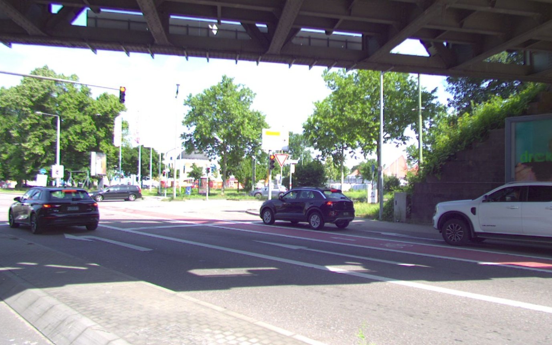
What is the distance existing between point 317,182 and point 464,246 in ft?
151

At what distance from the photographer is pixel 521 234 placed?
32.2 ft

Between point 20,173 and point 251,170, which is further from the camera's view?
point 20,173

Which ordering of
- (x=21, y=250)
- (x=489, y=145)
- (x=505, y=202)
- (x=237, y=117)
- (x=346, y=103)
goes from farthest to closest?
(x=237, y=117)
(x=346, y=103)
(x=489, y=145)
(x=505, y=202)
(x=21, y=250)

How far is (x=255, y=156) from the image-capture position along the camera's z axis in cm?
5059

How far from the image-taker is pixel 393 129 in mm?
30621

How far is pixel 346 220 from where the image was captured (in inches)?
574

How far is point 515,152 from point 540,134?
0.99 m

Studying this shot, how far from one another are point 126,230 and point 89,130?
2611 inches

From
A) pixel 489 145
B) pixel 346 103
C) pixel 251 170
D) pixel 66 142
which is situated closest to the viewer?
pixel 489 145

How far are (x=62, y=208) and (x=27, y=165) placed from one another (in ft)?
234

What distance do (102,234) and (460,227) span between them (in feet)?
34.3

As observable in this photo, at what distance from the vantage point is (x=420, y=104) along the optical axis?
94.2 feet

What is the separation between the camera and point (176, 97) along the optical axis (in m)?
39.0

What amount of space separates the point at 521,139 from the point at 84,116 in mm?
76084

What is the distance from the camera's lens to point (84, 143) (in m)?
73.3

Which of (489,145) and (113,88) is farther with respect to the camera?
(113,88)

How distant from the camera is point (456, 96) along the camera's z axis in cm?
2887

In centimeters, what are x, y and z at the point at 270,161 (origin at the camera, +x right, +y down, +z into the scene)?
(-91, -207, 7812)

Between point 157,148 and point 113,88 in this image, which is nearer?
point 113,88

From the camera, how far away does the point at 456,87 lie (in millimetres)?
26590

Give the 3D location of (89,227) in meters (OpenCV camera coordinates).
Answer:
(-6.08, 1.76, 13.61)

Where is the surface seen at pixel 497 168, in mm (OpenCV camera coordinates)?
(8362, -160, 14404)
